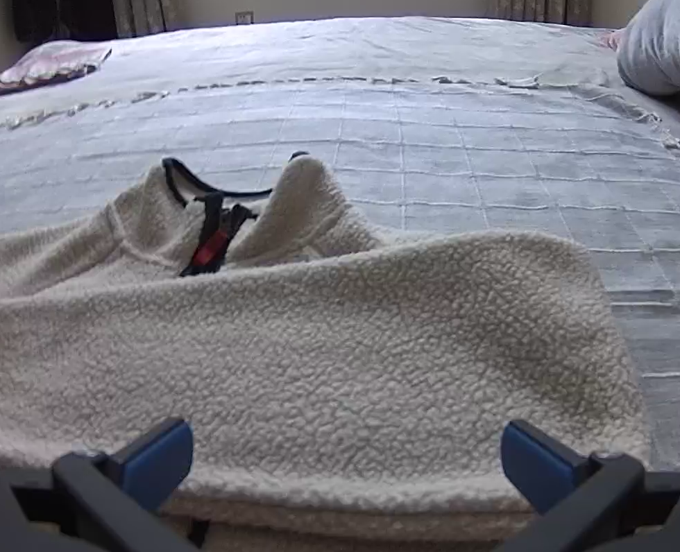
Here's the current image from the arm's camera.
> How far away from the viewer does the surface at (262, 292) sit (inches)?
12.0
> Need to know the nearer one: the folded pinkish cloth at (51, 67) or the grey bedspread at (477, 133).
grey bedspread
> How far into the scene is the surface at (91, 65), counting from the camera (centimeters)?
104.6
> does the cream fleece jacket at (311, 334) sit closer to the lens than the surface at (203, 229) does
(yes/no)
yes
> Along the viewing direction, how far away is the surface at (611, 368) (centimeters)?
23.6
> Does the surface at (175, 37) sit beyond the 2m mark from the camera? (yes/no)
no
